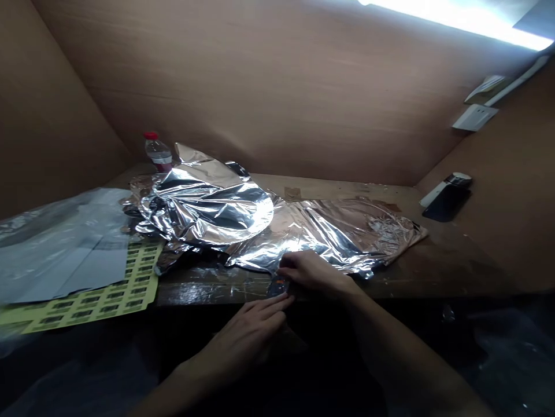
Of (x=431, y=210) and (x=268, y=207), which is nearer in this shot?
(x=268, y=207)

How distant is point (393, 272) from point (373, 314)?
194 millimetres

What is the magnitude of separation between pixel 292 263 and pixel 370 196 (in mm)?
525

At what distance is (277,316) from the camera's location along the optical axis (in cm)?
30.3

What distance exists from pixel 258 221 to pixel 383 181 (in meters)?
0.63

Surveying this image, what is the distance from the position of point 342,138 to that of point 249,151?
33.8 centimetres

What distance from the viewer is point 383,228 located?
52.9 cm

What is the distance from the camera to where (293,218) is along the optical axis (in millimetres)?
544

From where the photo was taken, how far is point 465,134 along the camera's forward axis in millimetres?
547

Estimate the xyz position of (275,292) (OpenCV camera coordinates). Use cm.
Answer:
(-0.3, 22.4, 37.3)

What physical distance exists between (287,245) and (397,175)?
64.2 centimetres

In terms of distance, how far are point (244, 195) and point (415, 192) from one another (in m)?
0.74

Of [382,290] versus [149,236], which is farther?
[149,236]

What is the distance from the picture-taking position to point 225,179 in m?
0.56

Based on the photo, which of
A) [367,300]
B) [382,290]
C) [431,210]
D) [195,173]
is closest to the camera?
[367,300]

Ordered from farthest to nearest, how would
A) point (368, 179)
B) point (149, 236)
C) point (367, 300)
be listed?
point (368, 179) → point (149, 236) → point (367, 300)

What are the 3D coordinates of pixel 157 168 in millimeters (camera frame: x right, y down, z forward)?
(-393, -180, 670)

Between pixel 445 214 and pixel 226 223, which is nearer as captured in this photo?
pixel 226 223

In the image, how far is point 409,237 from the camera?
1.645 feet

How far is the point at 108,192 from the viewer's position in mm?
547

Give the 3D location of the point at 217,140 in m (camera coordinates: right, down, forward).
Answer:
(-0.197, -0.300, 0.640)

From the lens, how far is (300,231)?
0.50m

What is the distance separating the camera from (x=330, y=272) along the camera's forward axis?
0.33 m
